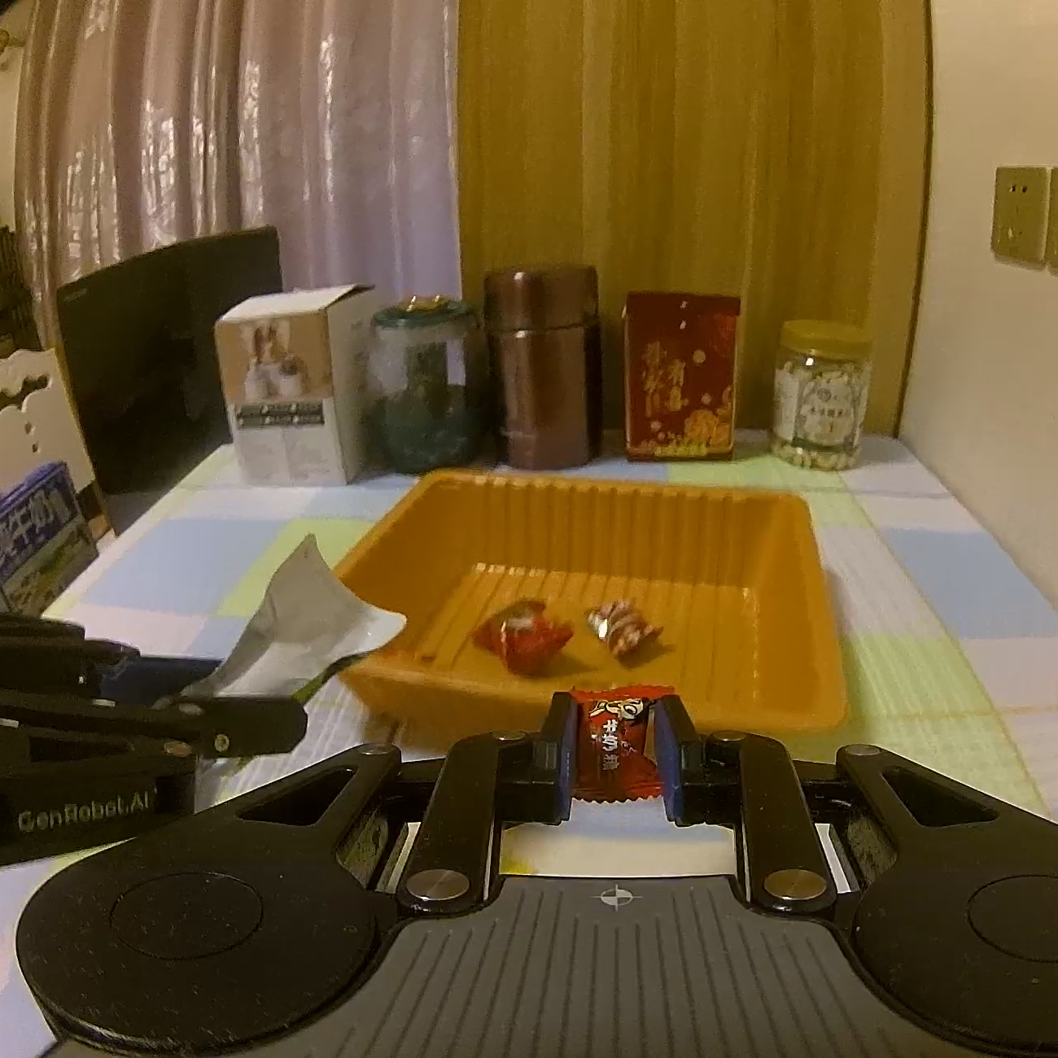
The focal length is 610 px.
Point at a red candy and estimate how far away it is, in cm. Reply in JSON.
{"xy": [618, 737], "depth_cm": 12.8}
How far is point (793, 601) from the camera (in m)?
0.321
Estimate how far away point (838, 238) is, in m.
0.551
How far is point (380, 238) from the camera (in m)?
1.262
